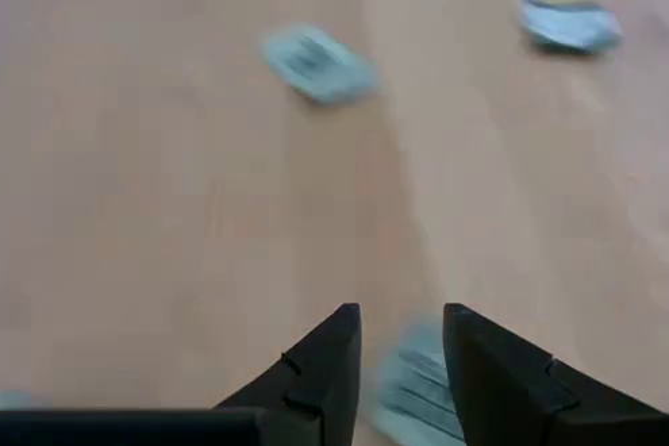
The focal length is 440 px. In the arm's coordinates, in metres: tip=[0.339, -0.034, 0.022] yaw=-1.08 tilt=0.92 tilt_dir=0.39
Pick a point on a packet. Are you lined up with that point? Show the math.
Packet: pixel (416, 392)
Where the gripper would land if lowered straight down: (379, 358)
Error right in the image ≈ 0.011 m
Error up in the image ≈ -0.009 m
Image right, in the arm's axes = (cos(yaw), sin(yaw)) = (cos(-1.08), sin(-1.08)) = (0.471, -0.882)
Image up, in the arm's axes = (-sin(yaw), cos(yaw)) = (0.882, 0.471)
Move = error right * image right + error up * image up = 0.011 * (0.471, -0.882) + (-0.009) * (0.882, 0.471) = (-0.003, -0.014) m
Goal = tip + move = (0.339, -0.034) + (-0.003, -0.014) = (0.336, -0.048) m
Length of the move = sqrt((-0.003)^2 + (-0.014)^2) = 0.014 m
Lined up (within 0.02 m)? 0.014 < 0.02, so yes
